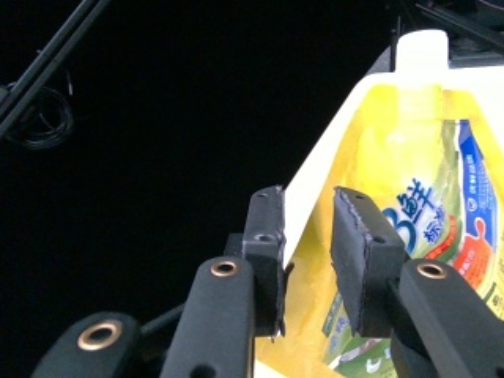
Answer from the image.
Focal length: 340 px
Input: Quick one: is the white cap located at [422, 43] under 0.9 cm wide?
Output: no
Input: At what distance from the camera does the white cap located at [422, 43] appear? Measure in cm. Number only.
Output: 14.3
